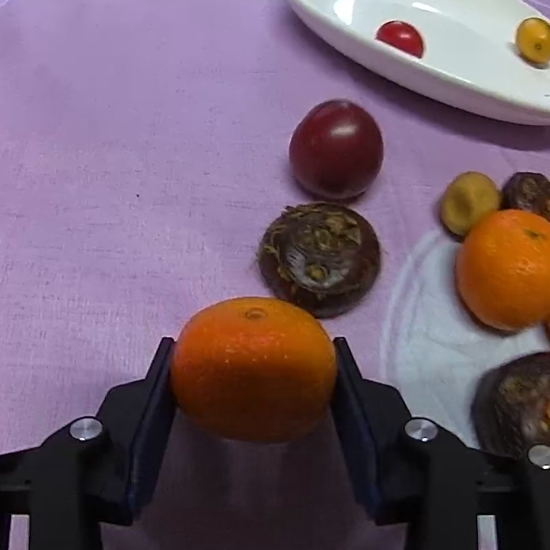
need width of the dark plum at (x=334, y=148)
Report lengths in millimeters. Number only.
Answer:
36
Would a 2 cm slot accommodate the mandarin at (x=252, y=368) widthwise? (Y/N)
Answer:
N.
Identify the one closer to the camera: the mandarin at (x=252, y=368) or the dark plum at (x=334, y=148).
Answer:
mandarin
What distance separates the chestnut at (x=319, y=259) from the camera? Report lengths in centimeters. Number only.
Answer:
13.6
